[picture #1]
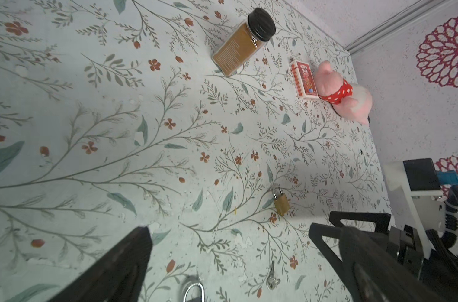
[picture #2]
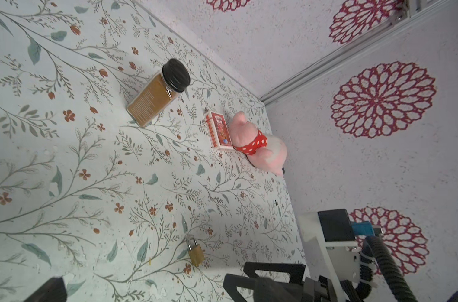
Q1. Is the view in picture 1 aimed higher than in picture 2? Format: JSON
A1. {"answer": "no"}

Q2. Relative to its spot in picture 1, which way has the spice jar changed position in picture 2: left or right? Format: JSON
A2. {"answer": "left"}

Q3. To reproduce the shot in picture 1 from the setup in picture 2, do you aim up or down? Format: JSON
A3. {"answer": "down"}

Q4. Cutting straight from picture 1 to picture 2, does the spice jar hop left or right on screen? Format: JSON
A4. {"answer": "left"}

